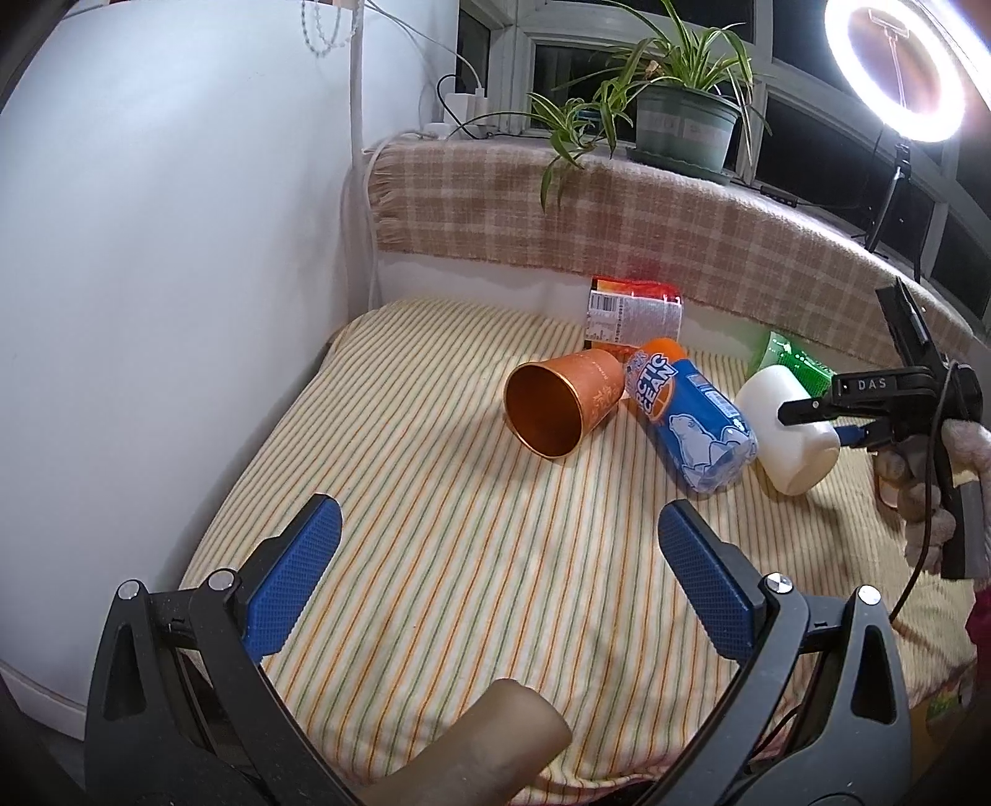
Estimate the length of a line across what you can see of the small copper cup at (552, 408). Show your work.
Physical span ~ 9.4 cm
Opposite edges: (507, 418), (622, 393)
Span in pixels = sqrt((622 - 507)**2 + (418 - 393)**2) = 118 px
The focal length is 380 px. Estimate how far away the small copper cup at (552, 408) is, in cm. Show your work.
Depth = focal length * physical span / span in pixels = 380 * 9.4 / 118 = 30.3 cm
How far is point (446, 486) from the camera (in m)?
0.264
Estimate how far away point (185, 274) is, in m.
0.210
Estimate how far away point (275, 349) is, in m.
0.346
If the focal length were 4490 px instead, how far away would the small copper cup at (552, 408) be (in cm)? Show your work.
Depth = focal length * physical span / span in pixels = 4490 * 9.4 / 118 = 357.7 cm
